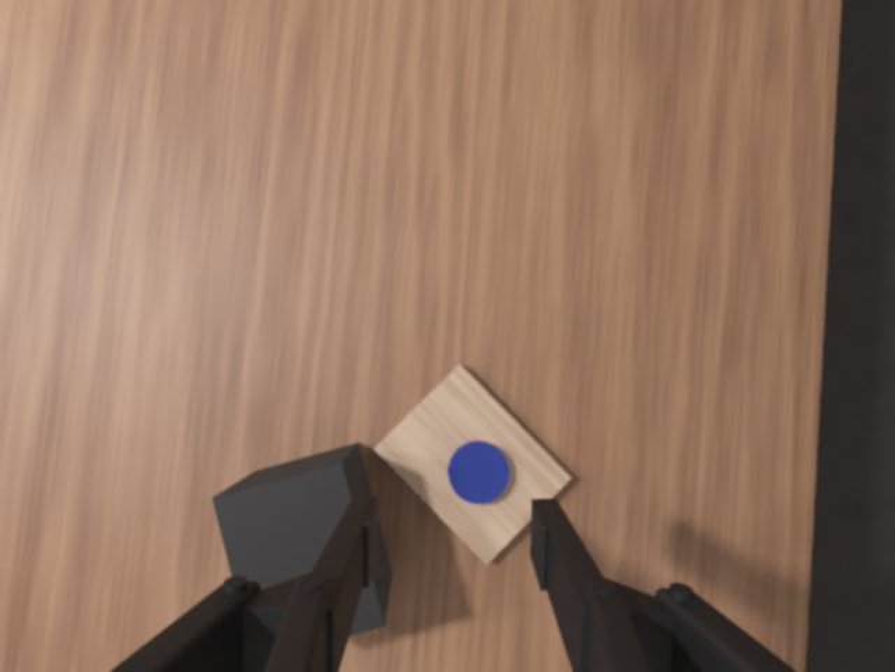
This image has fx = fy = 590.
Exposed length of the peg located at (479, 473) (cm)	0.6
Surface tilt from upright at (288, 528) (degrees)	90
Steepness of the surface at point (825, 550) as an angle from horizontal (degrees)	90
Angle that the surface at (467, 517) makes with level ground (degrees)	0
